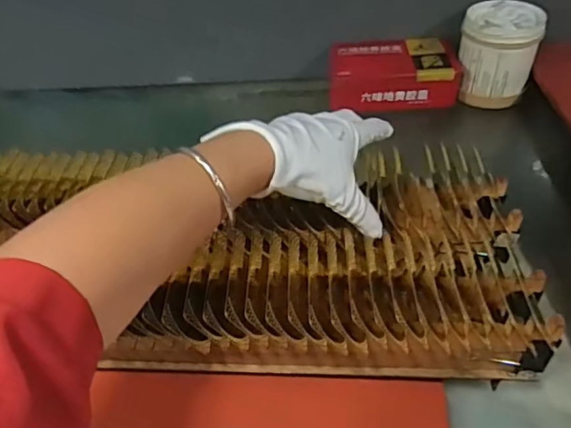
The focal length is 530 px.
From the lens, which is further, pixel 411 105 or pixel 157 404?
pixel 411 105

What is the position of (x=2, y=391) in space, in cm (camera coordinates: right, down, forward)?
(-10.1, 6.3, 17.9)

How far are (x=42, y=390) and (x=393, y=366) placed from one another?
0.888 ft

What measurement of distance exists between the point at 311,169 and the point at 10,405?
0.245m

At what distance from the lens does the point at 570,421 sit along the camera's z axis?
0.402m

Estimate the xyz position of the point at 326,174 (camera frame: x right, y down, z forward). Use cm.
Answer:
(2.8, -2.8, 37.7)

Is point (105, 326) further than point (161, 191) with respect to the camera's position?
No

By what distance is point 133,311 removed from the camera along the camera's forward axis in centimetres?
27.8

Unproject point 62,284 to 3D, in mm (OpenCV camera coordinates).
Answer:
(-99, 31, 226)

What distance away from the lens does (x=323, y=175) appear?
1.233 ft

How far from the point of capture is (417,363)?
0.395m

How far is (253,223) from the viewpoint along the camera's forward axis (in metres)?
0.447

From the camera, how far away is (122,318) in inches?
10.68

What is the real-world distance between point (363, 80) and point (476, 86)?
147 mm

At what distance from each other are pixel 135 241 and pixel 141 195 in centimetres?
2.7

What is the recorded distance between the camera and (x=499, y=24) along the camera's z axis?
65.0cm

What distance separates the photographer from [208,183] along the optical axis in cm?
31.0

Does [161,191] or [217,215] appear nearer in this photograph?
[161,191]

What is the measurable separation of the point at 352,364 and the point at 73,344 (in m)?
0.240

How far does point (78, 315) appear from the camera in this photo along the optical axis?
22.8 centimetres

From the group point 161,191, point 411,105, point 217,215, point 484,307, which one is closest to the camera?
point 161,191

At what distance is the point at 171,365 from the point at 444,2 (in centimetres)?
73.8

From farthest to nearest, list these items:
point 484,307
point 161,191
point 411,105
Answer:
point 411,105 > point 484,307 > point 161,191
